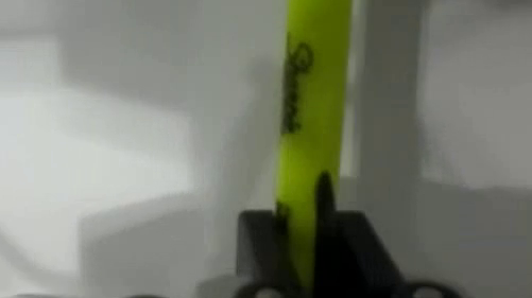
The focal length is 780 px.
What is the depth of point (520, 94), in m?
0.178
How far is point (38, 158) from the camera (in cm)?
19.3
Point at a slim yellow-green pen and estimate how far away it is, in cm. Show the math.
Location: (325, 87)
Endpoints: (285, 39), (348, 43)
Apparent size = √((348 - 285)² + (43 - 39)²) = 63 px
Actual size ≈ 1.2 cm
Distance from the camera = focal length · actual size / apparent size = 780 · 1.2 / 63 = 14.9 cm
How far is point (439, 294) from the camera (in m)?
0.127
